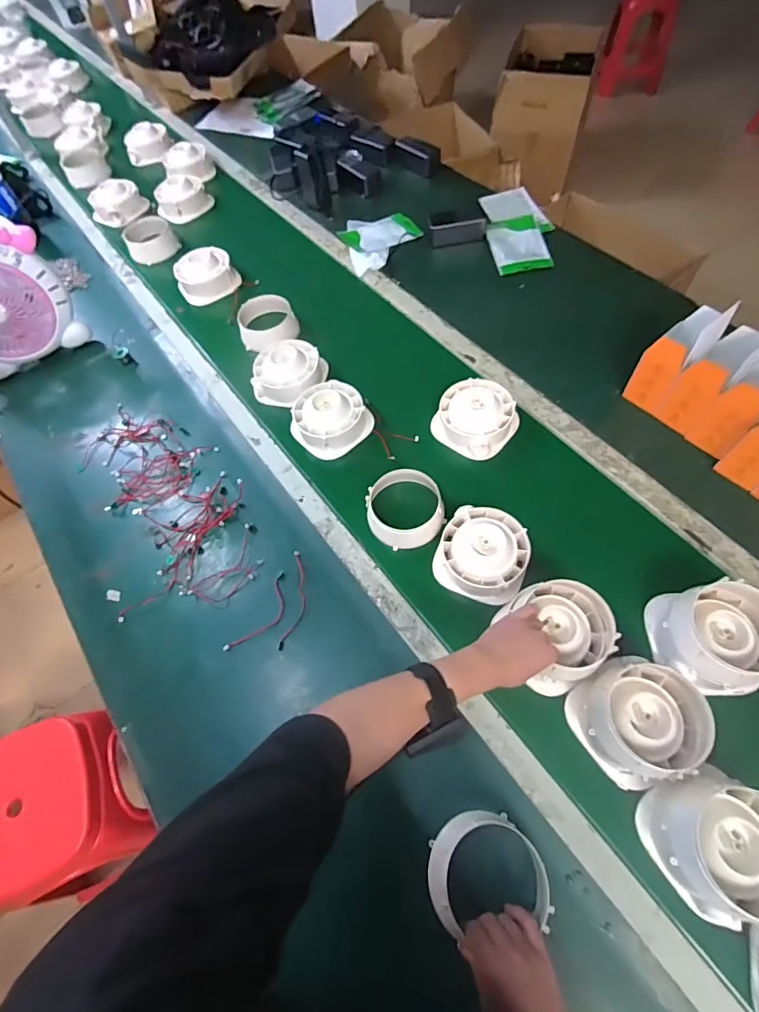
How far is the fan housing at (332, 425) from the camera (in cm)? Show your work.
Endpoints: (299, 444), (361, 394)
Real size ≈ 14.6 cm
Apparent size = √((361 − 299)² + (444 − 394)²) = 80 px
Focal length ≈ 470 px
Distance = focal length × real size / apparent size = 470 × 14.6 / 80 = 85.8 cm
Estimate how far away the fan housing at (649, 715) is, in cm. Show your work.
Endpoints: (607, 661), (694, 774)
Real size ≈ 17.6 cm
Apparent size = √((694 − 607)² + (774 − 661)²) = 143 px
Distance = focal length × real size / apparent size = 470 × 17.6 / 143 = 57.8 cm
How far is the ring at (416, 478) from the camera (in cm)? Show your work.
Endpoints: (405, 468), (406, 550)
Real size ≈ 13.4 cm
Apparent size = √((406 − 405)² + (550 − 468)²) = 82 px
Distance = focal length × real size / apparent size = 470 × 13.4 / 82 = 76.8 cm
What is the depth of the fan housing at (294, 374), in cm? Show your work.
Endpoints: (252, 374), (328, 374)
Real size ≈ 15.1 cm
Apparent size = 328 − 252 = 76 px
Distance = focal length × real size / apparent size = 470 × 15.1 / 76 = 93.4 cm
